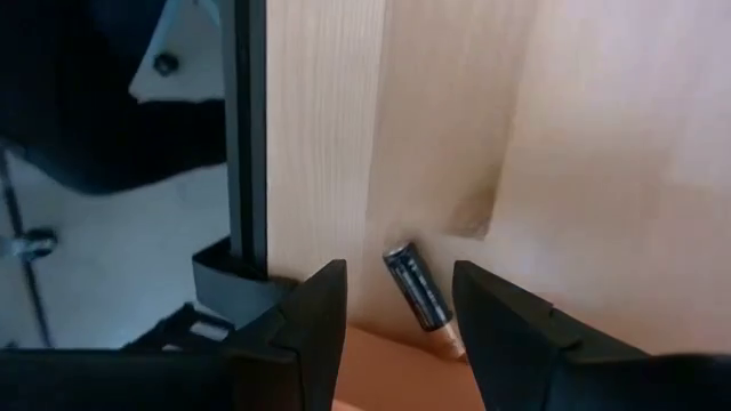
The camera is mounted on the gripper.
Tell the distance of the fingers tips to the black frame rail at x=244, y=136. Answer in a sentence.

Right now, the black frame rail at x=244, y=136 is 8.5 centimetres from the gripper tips.

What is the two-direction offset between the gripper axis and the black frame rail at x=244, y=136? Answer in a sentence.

The in-plane displacement from the gripper axis to the black frame rail at x=244, y=136 amounts to 6.0 centimetres left and 3.0 centimetres up.

